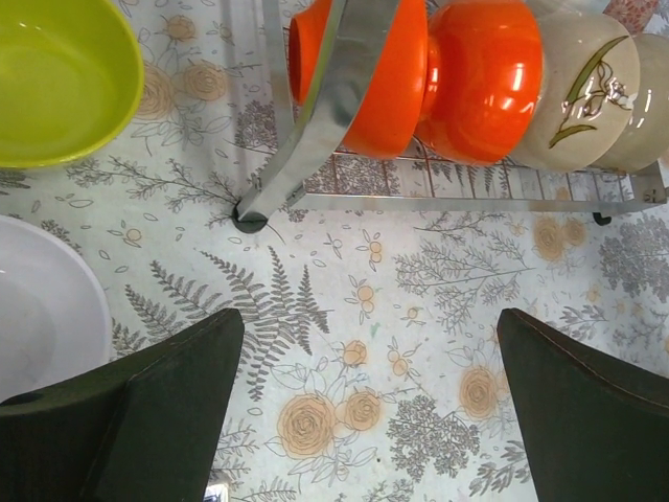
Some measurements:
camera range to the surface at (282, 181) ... 23 centimeters
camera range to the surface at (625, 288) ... 46 centimeters
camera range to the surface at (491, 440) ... 35 centimeters
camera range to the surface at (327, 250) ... 33 centimeters
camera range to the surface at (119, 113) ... 25 centimeters
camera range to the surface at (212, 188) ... 30 centimeters
